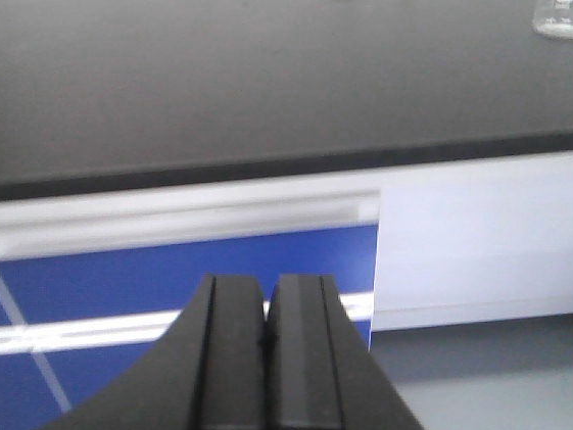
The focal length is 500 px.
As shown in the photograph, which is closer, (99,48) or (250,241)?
(250,241)

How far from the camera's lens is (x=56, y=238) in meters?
0.447

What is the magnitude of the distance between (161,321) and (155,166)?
0.690 feet

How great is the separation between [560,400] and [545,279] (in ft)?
0.870

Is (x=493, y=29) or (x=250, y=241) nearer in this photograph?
(x=250, y=241)

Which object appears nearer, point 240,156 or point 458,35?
point 240,156

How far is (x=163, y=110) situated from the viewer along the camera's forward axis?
45.8 cm

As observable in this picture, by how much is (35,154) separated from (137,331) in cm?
22.3

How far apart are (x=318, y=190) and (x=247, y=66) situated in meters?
0.182

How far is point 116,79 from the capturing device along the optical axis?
20.52 inches

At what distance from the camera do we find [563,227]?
1131 mm

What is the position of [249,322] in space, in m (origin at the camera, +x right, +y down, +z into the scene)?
(-0.007, 0.022, 0.104)

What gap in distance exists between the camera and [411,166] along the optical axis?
1.333 ft

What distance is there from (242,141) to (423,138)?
0.473ft

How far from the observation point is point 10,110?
1.579 feet

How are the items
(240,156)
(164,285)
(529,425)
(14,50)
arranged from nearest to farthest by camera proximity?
(240,156)
(164,285)
(14,50)
(529,425)

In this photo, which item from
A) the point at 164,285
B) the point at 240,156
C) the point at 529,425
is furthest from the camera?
the point at 529,425

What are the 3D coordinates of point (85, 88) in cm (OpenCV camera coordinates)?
(-20.7, -13.0, 50.8)

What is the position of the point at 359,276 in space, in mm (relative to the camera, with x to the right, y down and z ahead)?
(74, 62, 524)

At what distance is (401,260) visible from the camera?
116.9 centimetres

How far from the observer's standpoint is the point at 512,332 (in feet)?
4.283

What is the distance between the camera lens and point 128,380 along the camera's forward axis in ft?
0.264

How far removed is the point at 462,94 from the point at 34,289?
0.445 metres
